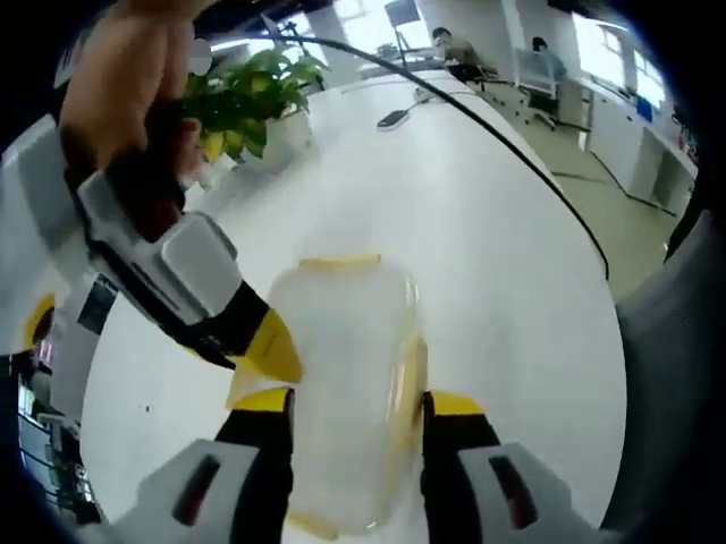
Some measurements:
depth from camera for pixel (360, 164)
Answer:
38.6 centimetres
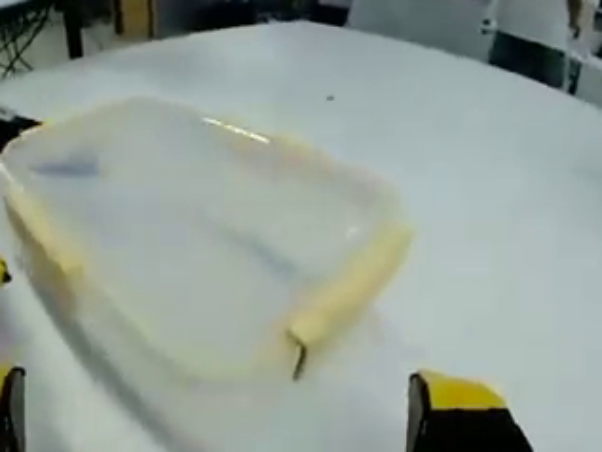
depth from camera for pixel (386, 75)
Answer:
59.7 centimetres
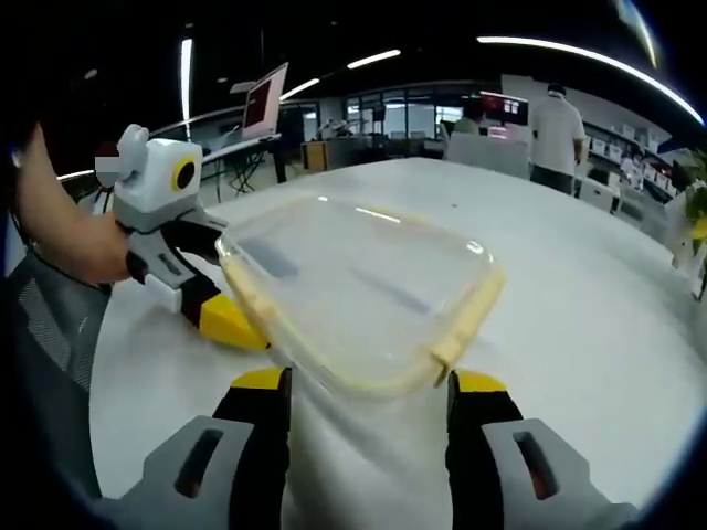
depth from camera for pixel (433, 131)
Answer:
427.0 centimetres
